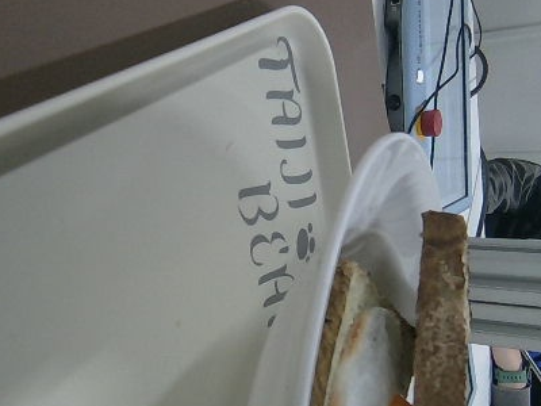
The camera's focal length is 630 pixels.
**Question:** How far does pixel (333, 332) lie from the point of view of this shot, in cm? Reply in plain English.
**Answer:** 18.2 centimeters.

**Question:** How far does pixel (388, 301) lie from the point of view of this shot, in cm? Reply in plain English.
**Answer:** 21.4 centimeters.

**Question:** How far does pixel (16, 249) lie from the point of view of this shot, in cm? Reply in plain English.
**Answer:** 16.2 centimeters.

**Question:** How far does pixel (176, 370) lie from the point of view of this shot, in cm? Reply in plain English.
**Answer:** 22.1 centimeters.

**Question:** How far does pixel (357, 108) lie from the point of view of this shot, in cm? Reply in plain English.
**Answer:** 36.4 centimeters.

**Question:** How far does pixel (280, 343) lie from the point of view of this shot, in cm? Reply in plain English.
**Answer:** 18.4 centimeters.

